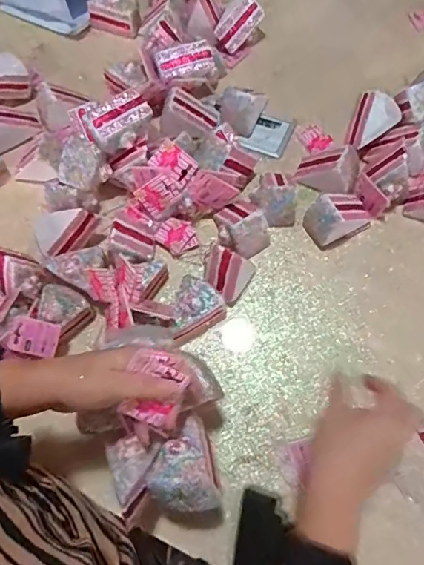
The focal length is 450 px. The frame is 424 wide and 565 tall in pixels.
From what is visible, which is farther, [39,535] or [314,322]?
[314,322]

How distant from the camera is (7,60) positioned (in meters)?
0.738

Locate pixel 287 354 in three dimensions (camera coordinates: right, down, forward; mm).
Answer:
(104, 97, 608)

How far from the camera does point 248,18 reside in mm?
759

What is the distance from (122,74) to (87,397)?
1.868ft

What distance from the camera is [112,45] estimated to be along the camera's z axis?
819 mm

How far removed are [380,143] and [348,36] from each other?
0.811ft

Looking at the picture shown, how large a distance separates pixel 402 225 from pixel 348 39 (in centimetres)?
36.7

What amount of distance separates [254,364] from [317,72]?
526mm

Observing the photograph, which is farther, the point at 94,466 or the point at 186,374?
the point at 94,466

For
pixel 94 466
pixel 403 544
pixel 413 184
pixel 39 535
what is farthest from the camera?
pixel 413 184

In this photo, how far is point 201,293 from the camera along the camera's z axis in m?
0.584

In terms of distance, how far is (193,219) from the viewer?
666 millimetres

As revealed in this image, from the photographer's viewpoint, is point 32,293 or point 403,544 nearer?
point 403,544

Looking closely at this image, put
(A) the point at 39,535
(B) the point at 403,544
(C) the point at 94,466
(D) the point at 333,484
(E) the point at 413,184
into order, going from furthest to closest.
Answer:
(E) the point at 413,184, (C) the point at 94,466, (B) the point at 403,544, (D) the point at 333,484, (A) the point at 39,535

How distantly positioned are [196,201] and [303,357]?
10.43 inches

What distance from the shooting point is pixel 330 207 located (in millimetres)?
609

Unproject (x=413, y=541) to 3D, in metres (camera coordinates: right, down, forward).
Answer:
(0.236, 0.302, 0.520)

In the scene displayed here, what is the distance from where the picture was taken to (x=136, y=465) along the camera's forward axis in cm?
43.9

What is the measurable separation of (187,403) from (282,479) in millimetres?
184

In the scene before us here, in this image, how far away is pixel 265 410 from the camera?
1.908ft

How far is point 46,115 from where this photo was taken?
727mm

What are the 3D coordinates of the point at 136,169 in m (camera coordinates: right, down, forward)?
(-0.109, -0.163, 0.642)
